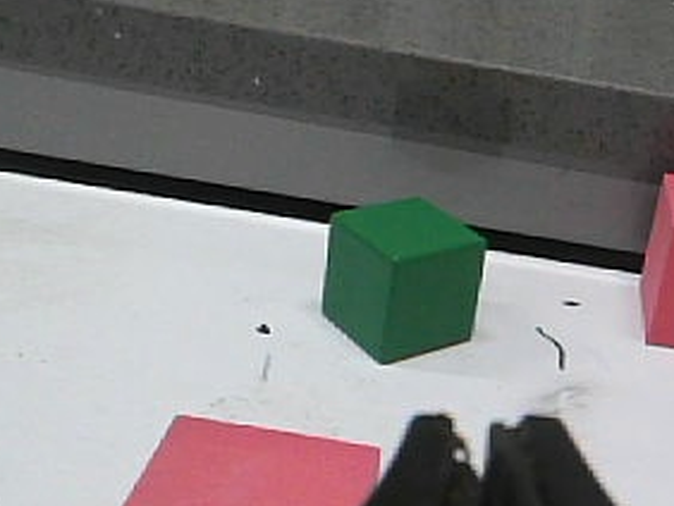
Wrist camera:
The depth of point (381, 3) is 62 cm.
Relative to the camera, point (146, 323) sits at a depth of 50 cm.
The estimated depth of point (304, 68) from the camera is 57 cm.
